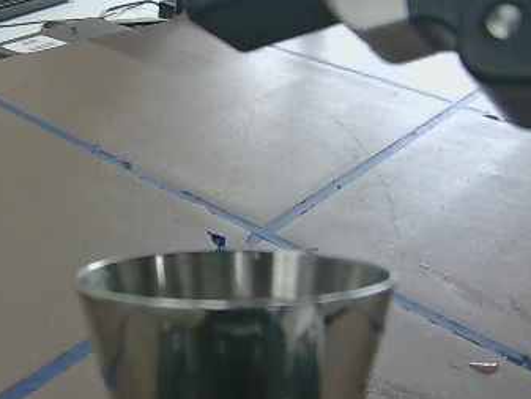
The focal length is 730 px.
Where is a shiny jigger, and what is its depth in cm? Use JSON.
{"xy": [235, 355], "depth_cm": 17.4}
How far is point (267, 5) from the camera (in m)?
0.13
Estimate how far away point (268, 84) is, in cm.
82.3
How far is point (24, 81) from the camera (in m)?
0.76
